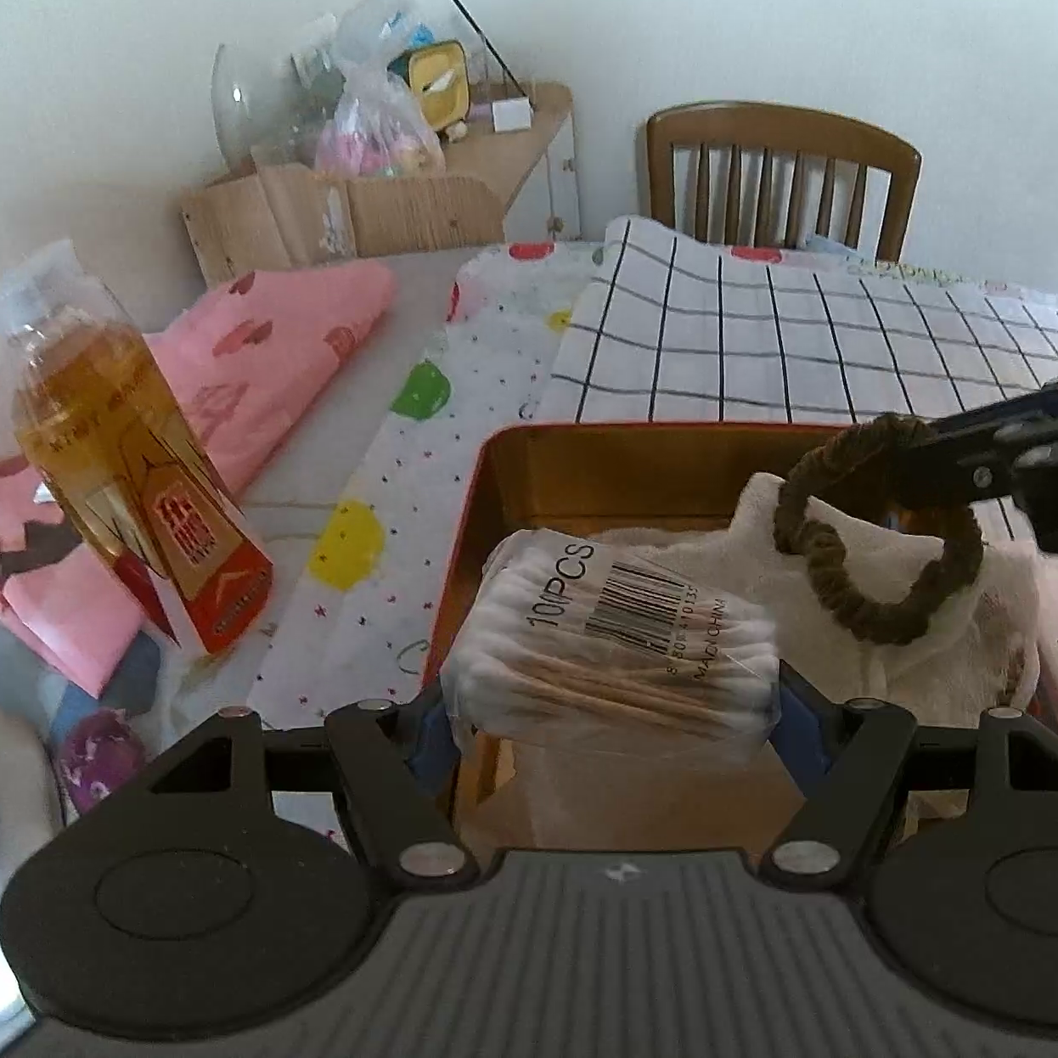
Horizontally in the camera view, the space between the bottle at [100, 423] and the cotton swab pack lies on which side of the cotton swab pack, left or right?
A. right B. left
B
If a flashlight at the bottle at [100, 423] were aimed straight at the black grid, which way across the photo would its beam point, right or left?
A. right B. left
A
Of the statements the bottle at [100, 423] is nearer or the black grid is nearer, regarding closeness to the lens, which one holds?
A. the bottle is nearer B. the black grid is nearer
A
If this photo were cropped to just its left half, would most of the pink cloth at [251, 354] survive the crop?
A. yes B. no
A
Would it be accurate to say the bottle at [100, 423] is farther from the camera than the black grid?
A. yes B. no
B
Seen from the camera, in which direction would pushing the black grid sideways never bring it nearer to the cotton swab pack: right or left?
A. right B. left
A
